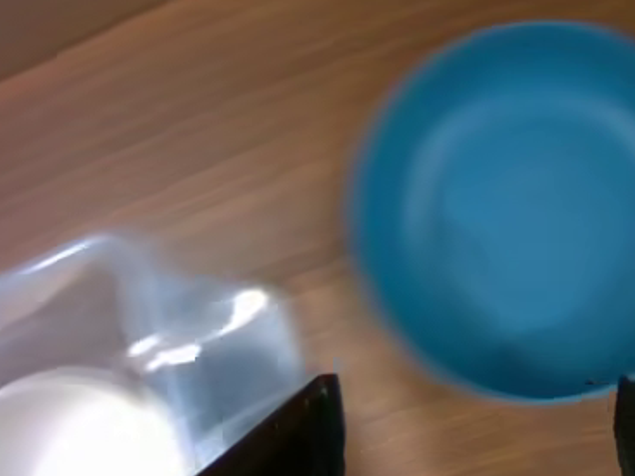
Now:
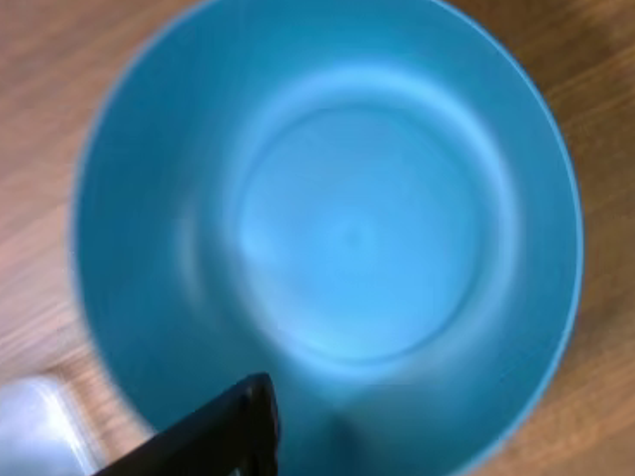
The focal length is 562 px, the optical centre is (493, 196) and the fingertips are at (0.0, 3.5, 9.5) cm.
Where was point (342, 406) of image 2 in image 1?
[509, 339]
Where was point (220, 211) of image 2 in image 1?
[433, 179]
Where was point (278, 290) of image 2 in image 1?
[467, 254]
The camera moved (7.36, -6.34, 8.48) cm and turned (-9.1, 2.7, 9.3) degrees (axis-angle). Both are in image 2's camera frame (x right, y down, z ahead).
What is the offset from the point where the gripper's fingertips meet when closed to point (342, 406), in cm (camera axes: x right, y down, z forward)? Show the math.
In image 1: (509, 339)
Lens distortion: small
With the camera's turn undone = (509, 339) rotated by (9.1, -2.7, -9.3) degrees = (498, 245)
Shift in y = 245 − 406 = -161 px
Pixels from centre = 245 − 196 = 49 px
Depth = (focal length × move down − pixels from centre × move ahead) / shift = (562 × (-6.34) − 49 × 8.48) / (-161) = (-3563.08 − 415.52) / (-161) = -3978.6 / (-161) = 24.7 cm
Right of the camera = (x − centre x) × depth / focal length = (342 − 493) × 24.7 / 562 = -6.6 cm
Down from the camera = (y − centre y) × depth / focal length = (406 − 196) × 24.7 / 562 = 9.2 cm
From the fingertips = (right, down, depth) − fingertips = (-6.6, 9.2, 24.7) − (0.0, 3.5, 9.5) = (-6.6, 5.7, 15.2) cm
Between the fingers? no
